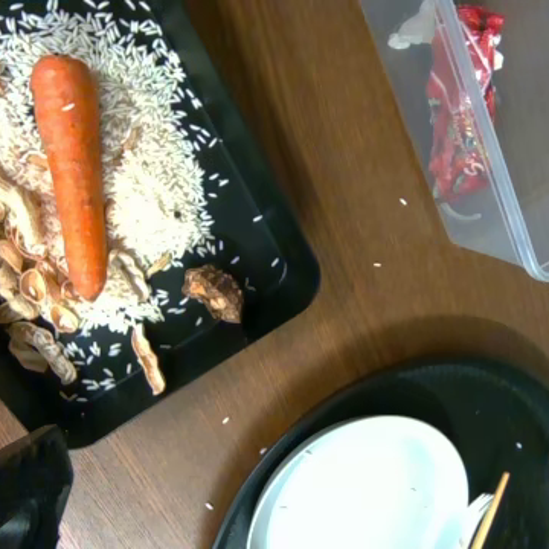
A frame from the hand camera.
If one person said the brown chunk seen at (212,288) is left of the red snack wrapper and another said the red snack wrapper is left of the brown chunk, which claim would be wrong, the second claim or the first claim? The second claim.
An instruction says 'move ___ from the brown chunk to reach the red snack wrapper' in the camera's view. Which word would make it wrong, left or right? Left.
